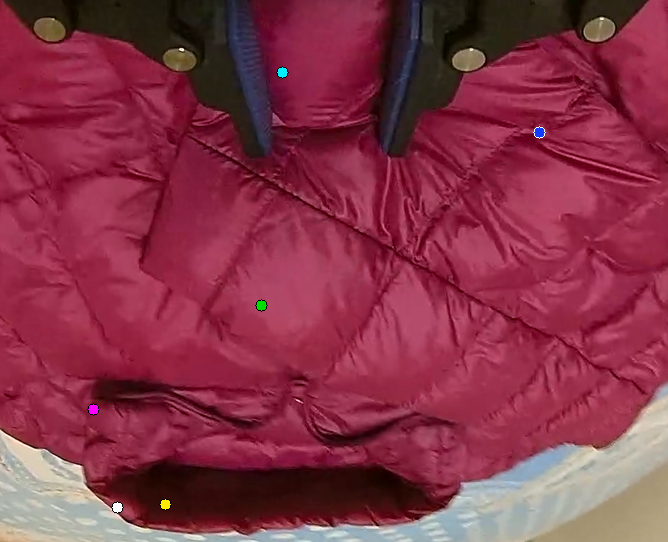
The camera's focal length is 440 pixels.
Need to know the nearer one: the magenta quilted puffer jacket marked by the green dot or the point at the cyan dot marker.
the point at the cyan dot marker
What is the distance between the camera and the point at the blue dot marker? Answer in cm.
approx. 11.3 centimetres
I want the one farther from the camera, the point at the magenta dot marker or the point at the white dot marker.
the point at the white dot marker
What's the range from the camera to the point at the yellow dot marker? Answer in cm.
approx. 23.7 centimetres
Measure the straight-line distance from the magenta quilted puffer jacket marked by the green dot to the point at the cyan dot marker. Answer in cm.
approx. 6.9 centimetres
